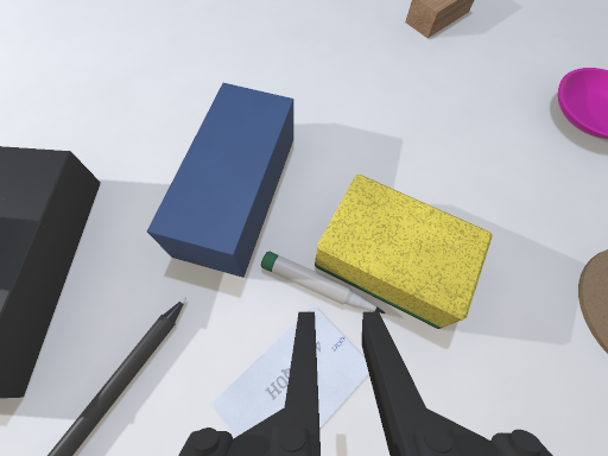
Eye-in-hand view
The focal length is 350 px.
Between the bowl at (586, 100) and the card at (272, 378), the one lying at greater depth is the bowl.
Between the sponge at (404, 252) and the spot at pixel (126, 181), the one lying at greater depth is the spot at pixel (126, 181).
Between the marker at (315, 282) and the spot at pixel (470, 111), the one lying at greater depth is the spot at pixel (470, 111).
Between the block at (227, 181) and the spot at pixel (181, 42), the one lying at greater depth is the spot at pixel (181, 42).
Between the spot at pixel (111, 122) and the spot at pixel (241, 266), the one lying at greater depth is the spot at pixel (111, 122).
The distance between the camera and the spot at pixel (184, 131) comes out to 292 mm.
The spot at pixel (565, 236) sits 260 mm from the camera.
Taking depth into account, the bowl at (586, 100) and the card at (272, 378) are 357 mm apart.
